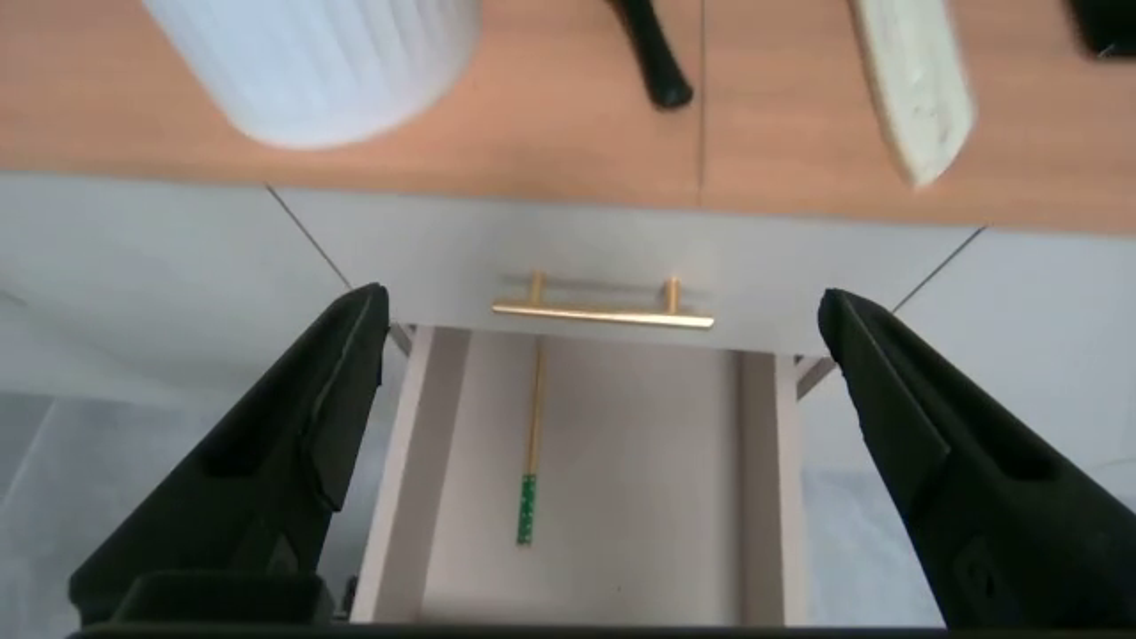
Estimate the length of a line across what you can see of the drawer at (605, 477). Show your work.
Physical size ≈ 34.6 cm
Opposite edges: (384, 475), (799, 480)
Size in pixels = √((799 - 384)² + (480 - 475)²) = 415 px
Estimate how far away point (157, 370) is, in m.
0.615
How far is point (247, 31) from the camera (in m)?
0.221
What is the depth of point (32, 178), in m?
0.315
